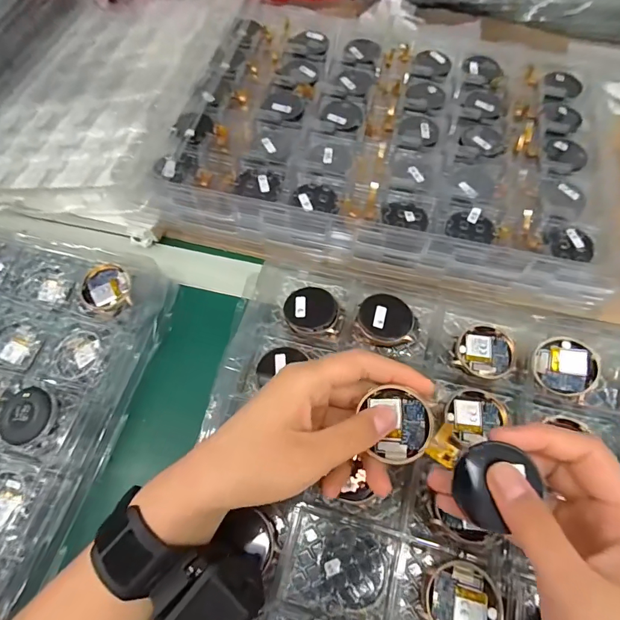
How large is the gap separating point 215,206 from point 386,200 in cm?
15.7

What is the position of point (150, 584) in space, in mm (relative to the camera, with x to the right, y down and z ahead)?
(-83, 143, 208)

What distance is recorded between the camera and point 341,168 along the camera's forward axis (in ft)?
1.26

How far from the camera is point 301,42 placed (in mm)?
455

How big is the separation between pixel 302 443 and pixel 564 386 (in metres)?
0.21

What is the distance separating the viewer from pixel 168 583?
0.695 ft

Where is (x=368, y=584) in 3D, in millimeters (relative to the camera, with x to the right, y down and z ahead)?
(37, 175, 254)

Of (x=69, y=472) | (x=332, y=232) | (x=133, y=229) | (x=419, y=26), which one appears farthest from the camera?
(x=419, y=26)

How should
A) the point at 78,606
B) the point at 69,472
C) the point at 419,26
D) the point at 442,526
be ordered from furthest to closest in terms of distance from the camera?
the point at 419,26, the point at 69,472, the point at 442,526, the point at 78,606

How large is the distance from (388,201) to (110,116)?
0.29m

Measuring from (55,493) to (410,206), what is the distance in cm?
36.1

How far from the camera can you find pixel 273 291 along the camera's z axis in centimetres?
34.6

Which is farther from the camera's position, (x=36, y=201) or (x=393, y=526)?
(x=36, y=201)

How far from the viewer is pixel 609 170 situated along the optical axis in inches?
14.98

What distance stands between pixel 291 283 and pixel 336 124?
0.588ft

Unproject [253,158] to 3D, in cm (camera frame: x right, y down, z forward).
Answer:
(-5.5, -14.7, 38.8)

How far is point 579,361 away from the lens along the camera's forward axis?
0.969ft

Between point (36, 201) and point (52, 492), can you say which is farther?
point (36, 201)

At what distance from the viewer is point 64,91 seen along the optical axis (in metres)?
0.46

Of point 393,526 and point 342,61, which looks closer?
point 393,526

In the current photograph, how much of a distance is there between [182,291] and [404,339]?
213 millimetres

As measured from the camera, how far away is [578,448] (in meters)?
0.19

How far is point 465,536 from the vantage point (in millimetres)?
254
